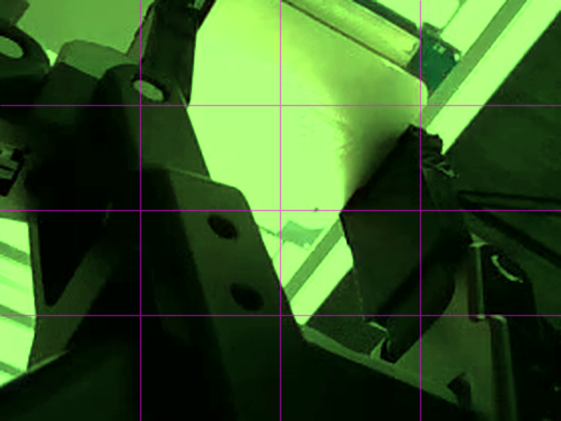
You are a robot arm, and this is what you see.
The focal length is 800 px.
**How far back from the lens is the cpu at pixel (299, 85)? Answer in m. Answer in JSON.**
{"estimate_m": 0.141}

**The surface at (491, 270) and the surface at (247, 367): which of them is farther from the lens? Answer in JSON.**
{"estimate": "surface at (491, 270)"}

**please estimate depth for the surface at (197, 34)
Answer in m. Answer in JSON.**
{"estimate_m": 0.134}

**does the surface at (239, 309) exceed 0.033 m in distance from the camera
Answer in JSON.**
{"estimate": true}

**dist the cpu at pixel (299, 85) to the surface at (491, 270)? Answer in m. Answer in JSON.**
{"estimate_m": 0.047}

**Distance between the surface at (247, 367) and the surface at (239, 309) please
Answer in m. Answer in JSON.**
{"estimate_m": 0.007}

